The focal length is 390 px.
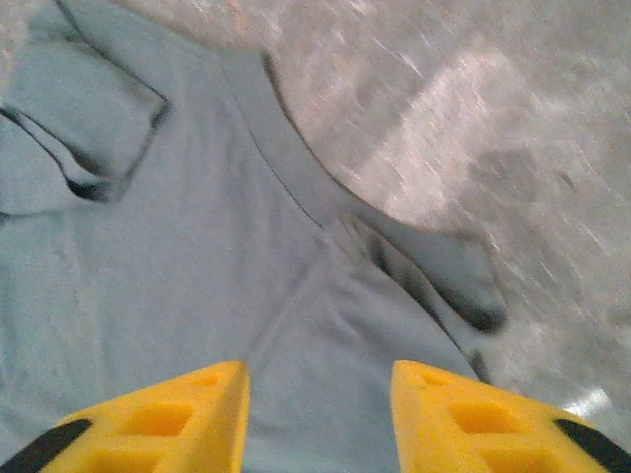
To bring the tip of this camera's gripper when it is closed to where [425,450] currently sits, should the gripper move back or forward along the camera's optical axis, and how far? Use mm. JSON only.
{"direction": "back", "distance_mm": 24}

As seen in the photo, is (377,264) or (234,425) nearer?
(234,425)

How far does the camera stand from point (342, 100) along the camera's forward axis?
0.682ft

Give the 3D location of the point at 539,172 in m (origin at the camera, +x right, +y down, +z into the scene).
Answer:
(0.101, -0.028, 0.175)

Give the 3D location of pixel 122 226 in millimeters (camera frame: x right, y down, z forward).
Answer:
(-149, -5, 291)

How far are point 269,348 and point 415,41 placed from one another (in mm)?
197

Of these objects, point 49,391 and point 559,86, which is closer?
point 559,86

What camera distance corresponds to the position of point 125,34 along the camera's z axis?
26.5 cm

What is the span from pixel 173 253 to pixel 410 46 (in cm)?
20.2

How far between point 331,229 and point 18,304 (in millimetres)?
337

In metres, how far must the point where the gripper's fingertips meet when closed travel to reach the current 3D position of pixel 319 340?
0.144

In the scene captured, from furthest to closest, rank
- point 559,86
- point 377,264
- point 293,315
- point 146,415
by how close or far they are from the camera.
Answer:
point 293,315 → point 377,264 → point 559,86 → point 146,415

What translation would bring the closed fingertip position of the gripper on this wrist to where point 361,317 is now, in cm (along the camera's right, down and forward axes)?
(2.4, 1.3, 12.8)

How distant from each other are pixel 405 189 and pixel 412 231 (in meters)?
0.022

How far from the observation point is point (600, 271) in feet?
0.559

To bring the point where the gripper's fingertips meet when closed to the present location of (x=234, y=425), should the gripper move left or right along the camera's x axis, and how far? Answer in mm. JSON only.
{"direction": "left", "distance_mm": 19}

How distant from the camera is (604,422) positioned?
0.583ft

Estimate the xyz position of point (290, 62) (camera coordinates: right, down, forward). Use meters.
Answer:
(-0.017, -0.097, 0.218)

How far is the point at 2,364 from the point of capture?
39.1 cm

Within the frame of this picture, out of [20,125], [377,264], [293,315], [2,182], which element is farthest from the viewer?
[2,182]

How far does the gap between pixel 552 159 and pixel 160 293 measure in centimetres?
26.2

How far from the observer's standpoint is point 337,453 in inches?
9.46

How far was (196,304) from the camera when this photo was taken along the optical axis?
27.1cm

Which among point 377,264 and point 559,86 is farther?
point 377,264

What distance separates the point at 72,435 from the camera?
0.060 metres

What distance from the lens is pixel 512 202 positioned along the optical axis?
181 mm

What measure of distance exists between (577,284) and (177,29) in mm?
270
